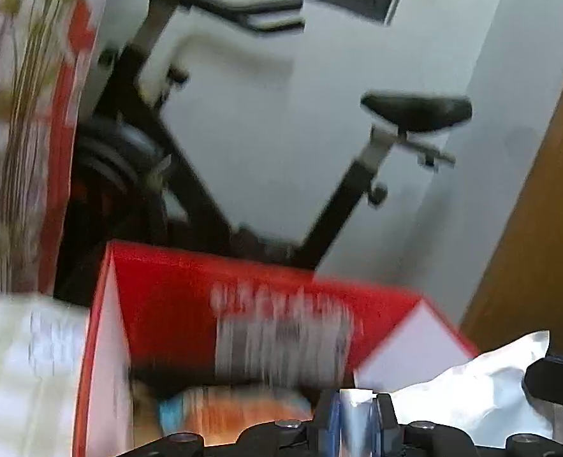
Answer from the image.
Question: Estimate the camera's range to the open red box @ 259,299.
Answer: 412 millimeters

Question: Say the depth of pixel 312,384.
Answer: 456 millimeters

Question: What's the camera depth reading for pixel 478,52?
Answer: 1211 millimeters

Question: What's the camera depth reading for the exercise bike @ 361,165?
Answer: 1051 millimeters

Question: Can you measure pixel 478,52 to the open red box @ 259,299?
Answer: 1131 millimeters

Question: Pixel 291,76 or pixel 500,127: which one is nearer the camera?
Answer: pixel 500,127

